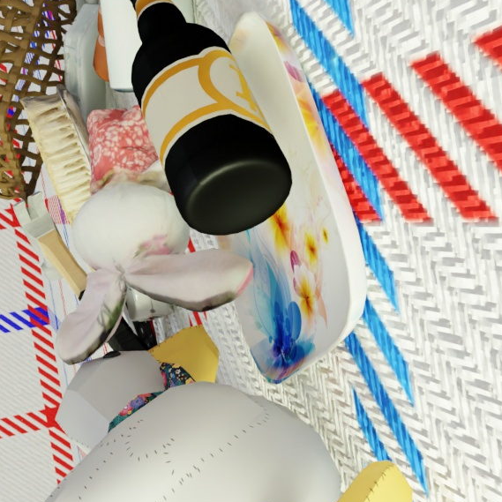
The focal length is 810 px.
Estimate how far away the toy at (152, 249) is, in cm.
55.8
